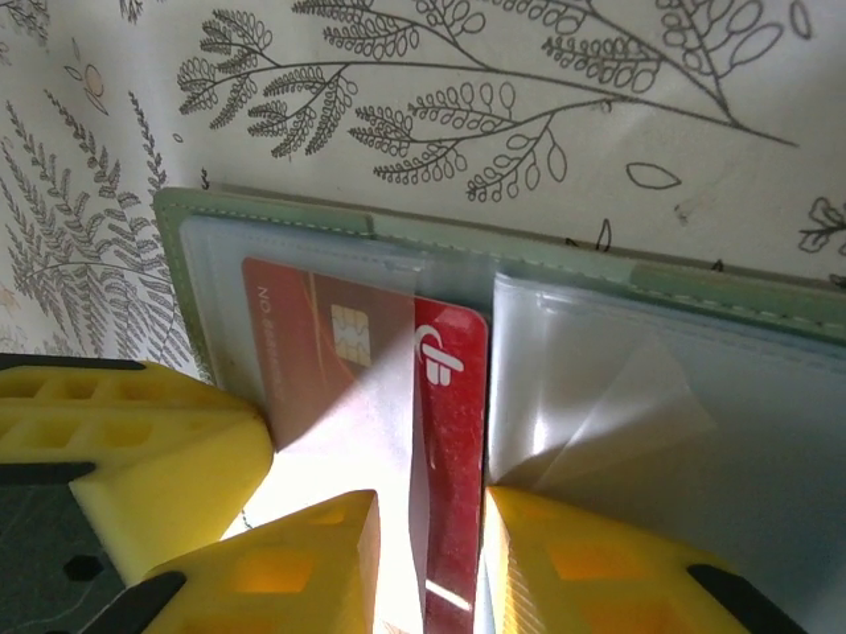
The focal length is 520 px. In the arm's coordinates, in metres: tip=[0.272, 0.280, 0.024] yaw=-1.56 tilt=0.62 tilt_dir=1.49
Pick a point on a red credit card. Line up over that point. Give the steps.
Red credit card: at (451, 337)
Spot straight below the gripper: (447, 498)
Error right in the picture: about 0.001 m
Error up in the picture: about 0.034 m
Picture right, in the arm's axes = (cos(yaw), sin(yaw)) = (cos(-1.56), sin(-1.56)) = (0.011, -1.000)
Picture up, in the arm's axes = (-sin(yaw), cos(yaw)) = (1.000, 0.011)
Move = error right * picture right + error up * picture up = 0.001 * (0.011, -1.000) + 0.034 * (1.000, 0.011) = (0.034, -0.001) m
Target = tip + move = (0.272, 0.280) + (0.034, -0.001) = (0.306, 0.279) m
Distance to move = sqrt(0.034^2 + (-0.001)^2) = 0.034 m
Lined up before the move (within 0.02 m)? 0.034 >= 0.02, so no
